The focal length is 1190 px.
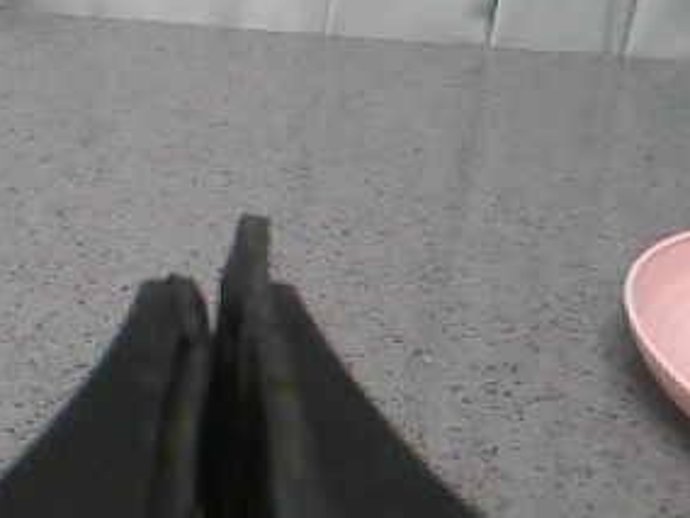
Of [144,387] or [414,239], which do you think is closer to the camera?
[144,387]

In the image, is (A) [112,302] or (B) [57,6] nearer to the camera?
(A) [112,302]

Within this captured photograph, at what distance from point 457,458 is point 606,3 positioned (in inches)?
19.63

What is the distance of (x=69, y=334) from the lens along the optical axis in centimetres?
46.1

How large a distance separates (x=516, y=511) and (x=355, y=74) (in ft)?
1.35

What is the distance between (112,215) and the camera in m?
0.55

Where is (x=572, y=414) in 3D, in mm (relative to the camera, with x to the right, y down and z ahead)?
(81, 55, 454)

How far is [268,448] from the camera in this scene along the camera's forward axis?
0.296 feet

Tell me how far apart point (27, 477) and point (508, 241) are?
0.50 metres

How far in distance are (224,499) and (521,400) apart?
0.36 m

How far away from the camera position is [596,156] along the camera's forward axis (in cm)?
67.9

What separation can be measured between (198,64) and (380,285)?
28.2cm

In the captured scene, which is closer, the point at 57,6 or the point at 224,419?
the point at 224,419

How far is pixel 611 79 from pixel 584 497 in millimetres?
446

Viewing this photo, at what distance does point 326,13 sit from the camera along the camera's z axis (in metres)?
0.82

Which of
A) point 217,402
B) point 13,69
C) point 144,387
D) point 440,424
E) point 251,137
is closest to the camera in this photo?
point 144,387

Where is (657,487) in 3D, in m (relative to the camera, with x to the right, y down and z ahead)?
(0.102, 0.074, 0.424)

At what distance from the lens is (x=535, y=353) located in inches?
19.21

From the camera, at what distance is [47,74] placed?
704 millimetres

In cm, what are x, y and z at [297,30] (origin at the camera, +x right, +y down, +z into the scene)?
(-3.2, -16.0, 82.7)

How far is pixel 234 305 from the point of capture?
12.0cm

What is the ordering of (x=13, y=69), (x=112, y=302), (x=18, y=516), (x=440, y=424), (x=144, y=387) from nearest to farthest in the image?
(x=18, y=516)
(x=144, y=387)
(x=440, y=424)
(x=112, y=302)
(x=13, y=69)

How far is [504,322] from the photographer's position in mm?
506
